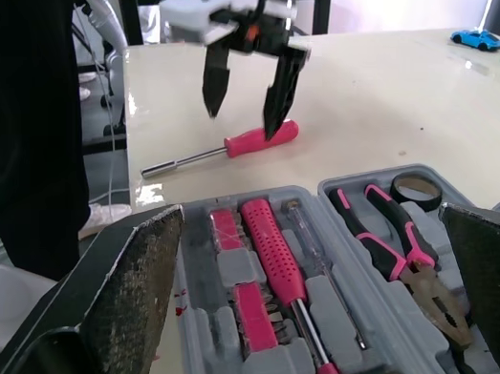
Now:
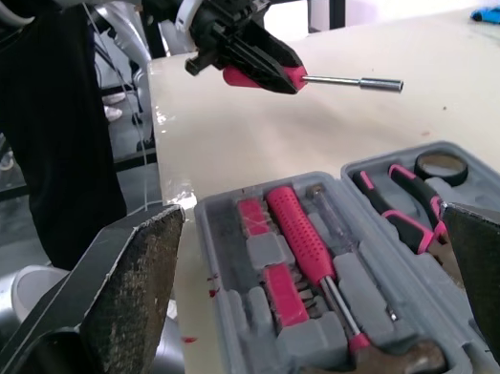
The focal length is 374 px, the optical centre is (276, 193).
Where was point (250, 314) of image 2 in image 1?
[216, 335]
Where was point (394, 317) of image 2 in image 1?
[363, 346]
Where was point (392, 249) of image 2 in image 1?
[364, 274]
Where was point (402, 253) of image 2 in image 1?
[375, 279]
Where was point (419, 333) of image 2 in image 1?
[386, 364]
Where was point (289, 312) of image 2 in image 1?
[257, 336]
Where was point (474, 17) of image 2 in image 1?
[454, 39]
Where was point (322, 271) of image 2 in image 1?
[294, 293]
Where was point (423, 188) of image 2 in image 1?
[397, 211]
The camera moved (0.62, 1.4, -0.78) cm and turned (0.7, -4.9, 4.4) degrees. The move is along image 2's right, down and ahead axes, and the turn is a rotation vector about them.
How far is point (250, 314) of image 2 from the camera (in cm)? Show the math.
Match in image 1: (216, 335)
Lens distortion: small
With the camera's turn undone = (216, 335) rotated by (-0.7, 4.9, -4.4) degrees = (259, 342)
Parallax in y = 342 - 314 = 28 px
Pixels from centre = 342 - 193 = 149 px
Depth = (focal length * move down - pixels from centre * move ahead) / parallax = (374 * 1.4 - 149 * (-0.78)) / 28 = (523.6 - (-116.22)) / 28 = 639.82 / 28 = 22.9 cm
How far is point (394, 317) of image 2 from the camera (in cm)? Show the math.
Match in image 1: (363, 346)
Lens distortion: small
With the camera's turn undone = (363, 346) rotated by (-0.7, 4.9, -4.4) degrees = (410, 347)
Parallax in y = 347 - 317 = 30 px
Pixels from centre = 347 - 193 = 154 px
Depth = (focal length * move down - pixels from centre * move ahead) / parallax = (374 * 1.4 - 154 * (-0.78)) / 30 = (523.6 - (-120.12)) / 30 = 643.72 / 30 = 21.5 cm
